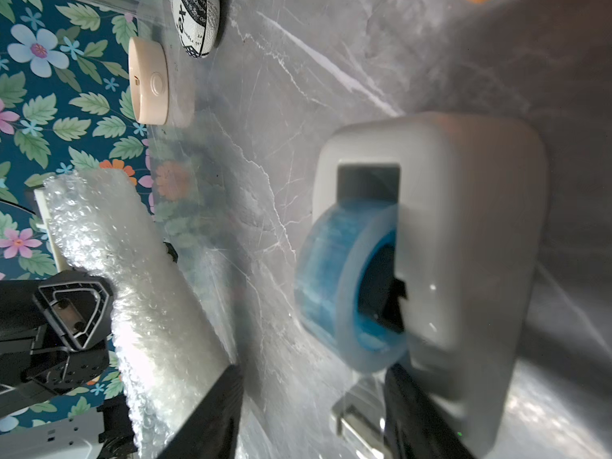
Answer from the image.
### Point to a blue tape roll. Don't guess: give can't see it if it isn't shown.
x=338, y=282

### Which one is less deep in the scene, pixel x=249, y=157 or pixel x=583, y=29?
Closer: pixel x=583, y=29

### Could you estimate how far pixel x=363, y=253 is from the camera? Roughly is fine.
Estimated at 7 cm.

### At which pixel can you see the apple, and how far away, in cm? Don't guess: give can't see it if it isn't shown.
can't see it

